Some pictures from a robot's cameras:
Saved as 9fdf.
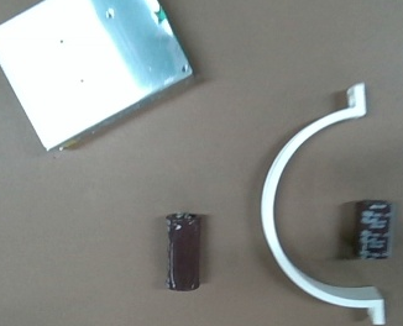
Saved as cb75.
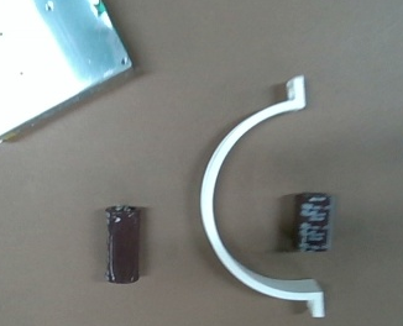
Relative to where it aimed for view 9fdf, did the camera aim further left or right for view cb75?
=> Right
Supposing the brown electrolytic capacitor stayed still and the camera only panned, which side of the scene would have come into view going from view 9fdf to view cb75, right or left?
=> Right
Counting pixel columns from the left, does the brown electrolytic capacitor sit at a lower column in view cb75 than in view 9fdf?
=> Yes
